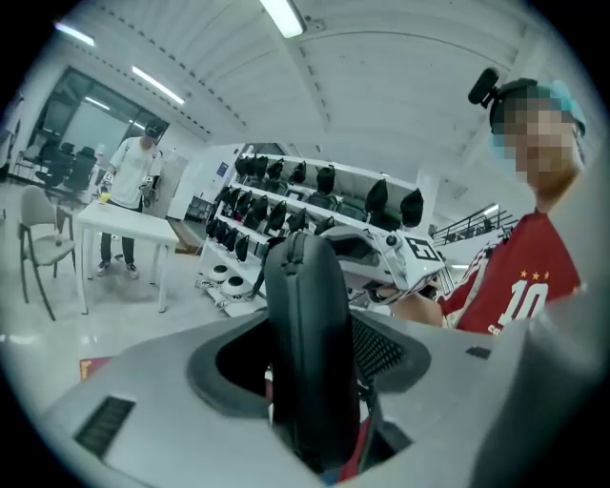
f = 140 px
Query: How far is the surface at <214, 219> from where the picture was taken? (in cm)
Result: 154.4 centimetres
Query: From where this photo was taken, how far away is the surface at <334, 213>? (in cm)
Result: 109.3 centimetres
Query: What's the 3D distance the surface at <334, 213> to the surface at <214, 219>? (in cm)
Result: 139.5 centimetres
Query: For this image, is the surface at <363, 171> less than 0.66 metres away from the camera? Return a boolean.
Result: false
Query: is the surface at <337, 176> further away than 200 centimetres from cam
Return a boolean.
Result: false
